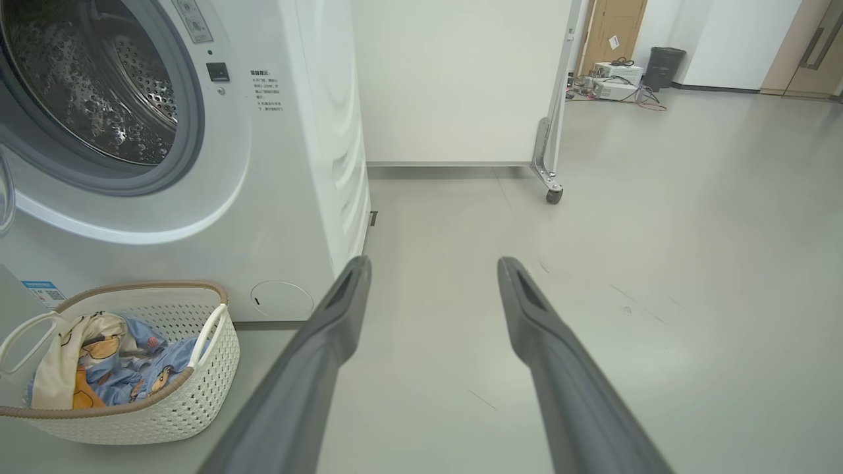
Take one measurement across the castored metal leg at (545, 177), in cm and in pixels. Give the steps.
Physical span ≈ 24.7 cm
Edge pixels: (537, 130), (550, 203)
Span in pixels = √((550 - 537)² + (203 - 130)²) = 74 px
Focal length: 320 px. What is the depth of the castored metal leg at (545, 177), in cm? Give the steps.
Distance from the camera = focal length × physical span / span in pixels = 320 × 24.7 / 74 = 106.8 cm
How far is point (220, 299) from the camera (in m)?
0.504
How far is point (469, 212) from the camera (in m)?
0.972
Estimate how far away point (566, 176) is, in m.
1.173
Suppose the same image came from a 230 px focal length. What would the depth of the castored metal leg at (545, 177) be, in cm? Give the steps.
Distance from the camera = focal length × physical span / span in pixels = 230 × 24.7 / 74 = 76.8 cm
